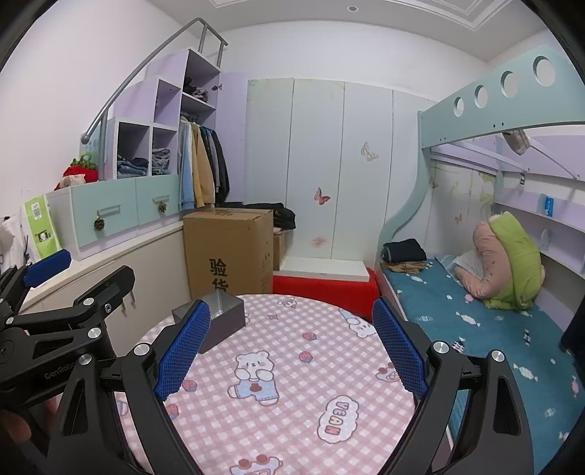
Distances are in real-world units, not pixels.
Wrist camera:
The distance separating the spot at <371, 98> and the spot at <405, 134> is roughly 39 cm.
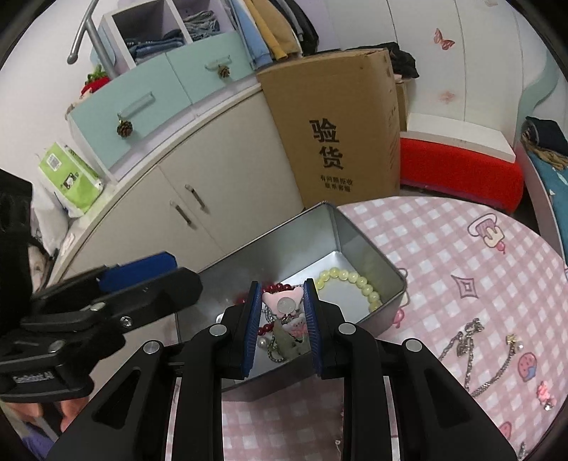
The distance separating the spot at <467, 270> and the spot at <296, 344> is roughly 17 cm.
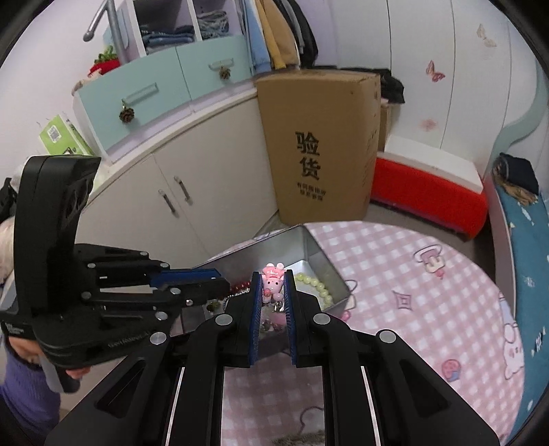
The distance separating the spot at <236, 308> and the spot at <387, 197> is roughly 126 cm.
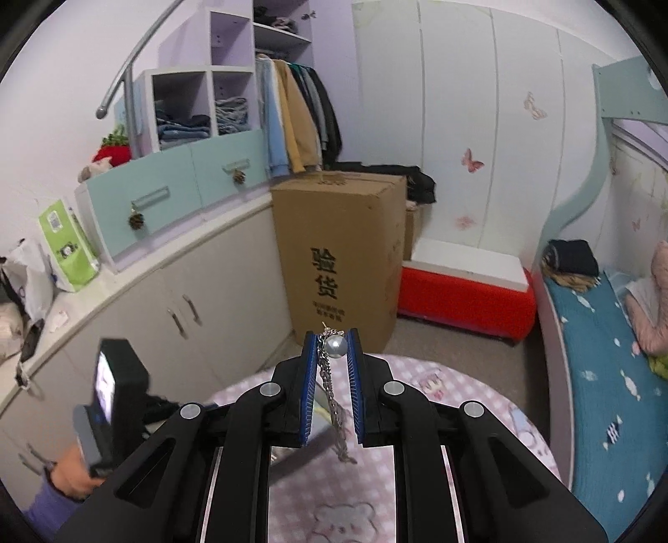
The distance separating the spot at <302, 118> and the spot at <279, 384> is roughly 117 cm.
